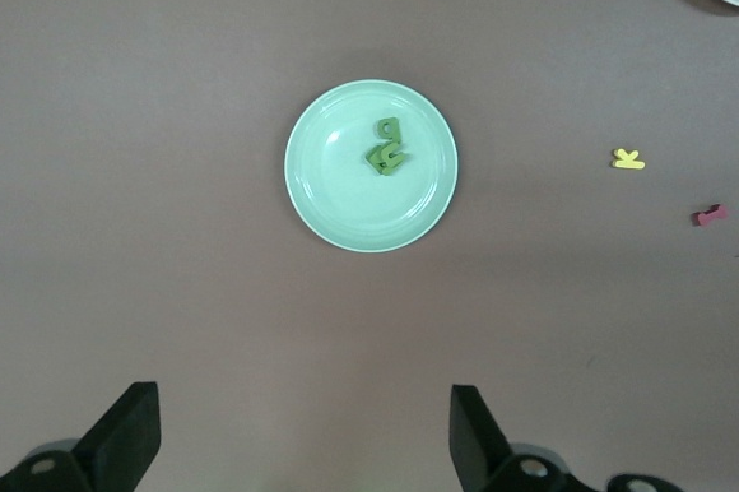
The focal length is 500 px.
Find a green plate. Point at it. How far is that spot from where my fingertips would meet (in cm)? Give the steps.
Where the fingertips would meet: pixel (304, 412), depth: about 16.4 cm
Green plate: pixel (363, 210), depth: about 60.5 cm
Ahead = object depth - fingertip depth = 60.5 - 16.4 = 44.1 cm
Right of the fingertips: about 4.5 cm
Down from the fingertips: about -8.1 cm
Distance = sqrt(ahead^2 + right^2 + down^2) = sqrt(44.1^2 + 4.5^2 + (-8.1)^2) = 45.1 cm
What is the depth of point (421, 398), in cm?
65.5
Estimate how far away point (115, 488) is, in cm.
12.3
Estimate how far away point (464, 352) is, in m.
0.640
